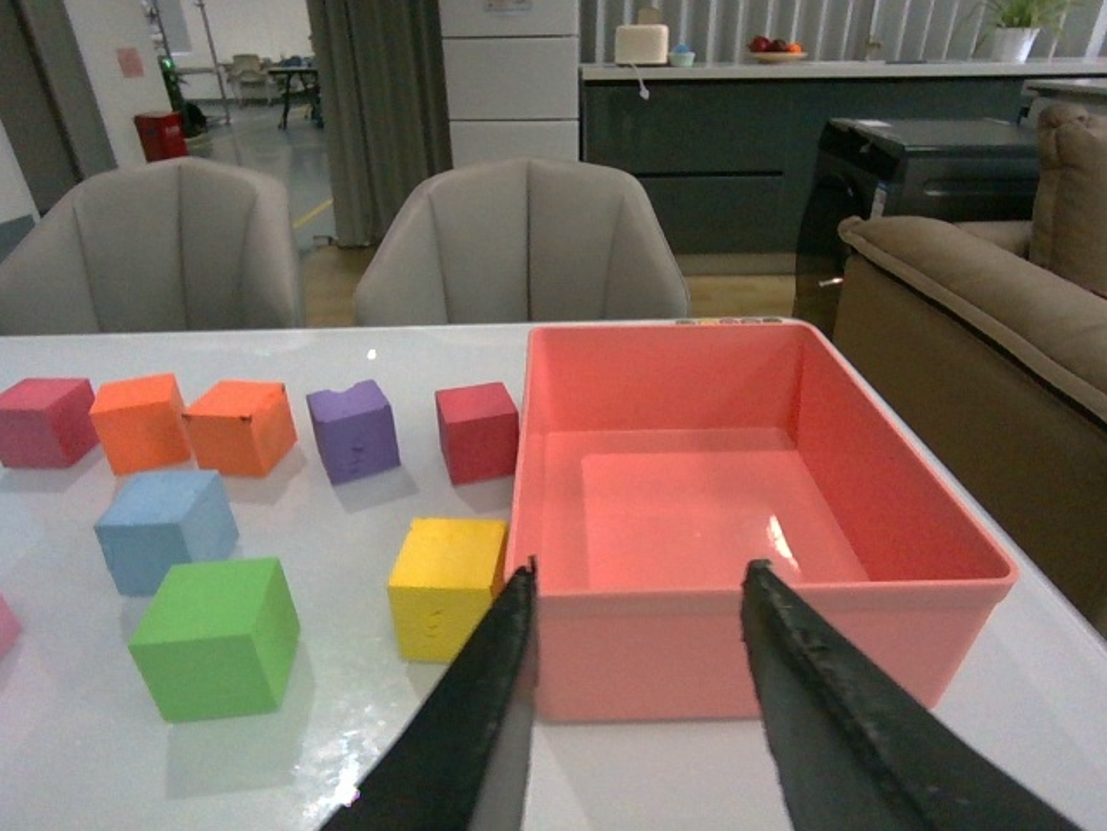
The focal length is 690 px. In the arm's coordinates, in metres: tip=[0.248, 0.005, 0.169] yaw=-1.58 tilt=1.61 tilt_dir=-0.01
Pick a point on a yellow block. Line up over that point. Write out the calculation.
Yellow block: pixel (447, 572)
Where the gripper would land: below the picture
Error right in the picture ≈ -0.075 m
Error up in the picture ≈ 0.228 m
Picture right, in the arm's axes = (cos(yaw), sin(yaw)) = (cos(-1.58), sin(-1.58)) = (-0.009, -1.000)
Picture up, in the arm's axes = (-sin(yaw), cos(yaw)) = (1.000, -0.009)
Move = error right × picture right + error up × picture up = -0.075 × (-0.009, -1.000) + 0.228 × (1.000, -0.009) = (0.229, 0.073) m
Goal = tip + move = (0.248, 0.005) + (0.229, 0.073) = (0.477, 0.078) m
Distance to move = √(0.229² + 0.073²) = 0.240 m
Lined up before the move (within 0.02 m)? 0.240 ≥ 0.02, so no
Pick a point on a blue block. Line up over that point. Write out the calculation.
Blue block: pixel (170, 518)
Where the gripper would land: below the picture
Error right in the picture ≈ -0.261 m
Error up in the picture ≈ 0.280 m
Picture right, in the arm's axes = (cos(yaw), sin(yaw)) = (cos(-1.58), sin(-1.58)) = (-0.009, -1.000)
Picture up, in the arm's axes = (-sin(yaw), cos(yaw)) = (1.000, -0.009)
Move = error right × picture right + error up × picture up = -0.261 × (-0.009, -1.000) + 0.280 × (1.000, -0.009) = (0.282, 0.258) m
Goal = tip + move = (0.248, 0.005) + (0.282, 0.258) = (0.530, 0.263) m
Distance to move = √(0.282² + 0.258²) = 0.382 m
Lined up before the move (within 0.02 m)? 0.382 ≥ 0.02, so no
